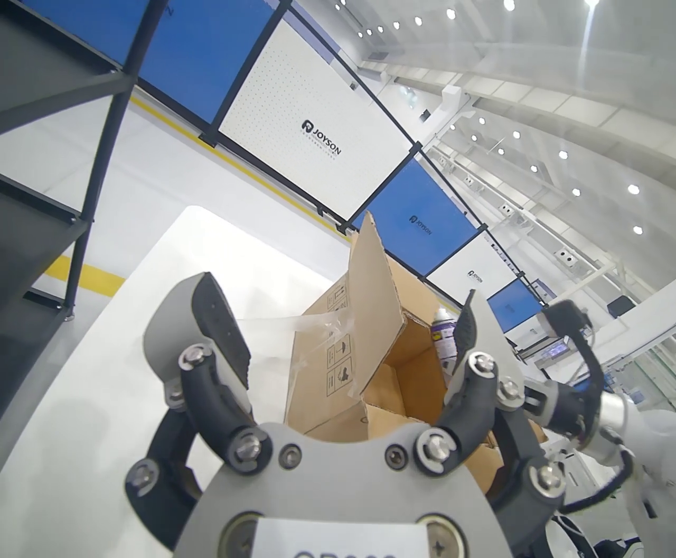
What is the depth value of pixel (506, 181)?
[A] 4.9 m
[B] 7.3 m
B
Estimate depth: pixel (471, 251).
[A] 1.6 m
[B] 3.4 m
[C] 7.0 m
B
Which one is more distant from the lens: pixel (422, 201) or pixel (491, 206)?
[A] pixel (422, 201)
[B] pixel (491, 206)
B
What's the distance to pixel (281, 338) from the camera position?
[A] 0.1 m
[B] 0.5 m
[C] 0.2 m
B
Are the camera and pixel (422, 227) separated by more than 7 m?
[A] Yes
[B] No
B
